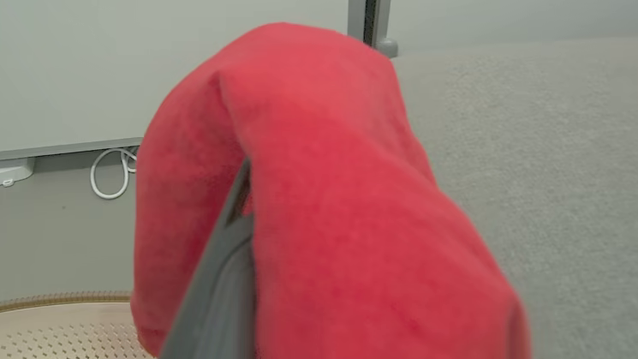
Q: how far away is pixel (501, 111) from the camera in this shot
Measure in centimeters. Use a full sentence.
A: Relative to the camera, pixel (501, 111) sits at a depth of 37.7 centimeters.
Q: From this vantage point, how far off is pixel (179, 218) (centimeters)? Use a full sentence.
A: Looking through the camera, pixel (179, 218) is about 11.7 centimeters away.
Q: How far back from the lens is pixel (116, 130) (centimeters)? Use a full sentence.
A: The depth of pixel (116, 130) is 79.6 centimeters.
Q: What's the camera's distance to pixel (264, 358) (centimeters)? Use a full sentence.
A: The range from the camera to pixel (264, 358) is 6.5 centimeters.
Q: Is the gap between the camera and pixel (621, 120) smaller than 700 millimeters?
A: yes
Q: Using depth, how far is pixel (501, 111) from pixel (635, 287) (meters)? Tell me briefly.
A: Straight-line distance, pixel (501, 111) to pixel (635, 287): 0.176 meters.
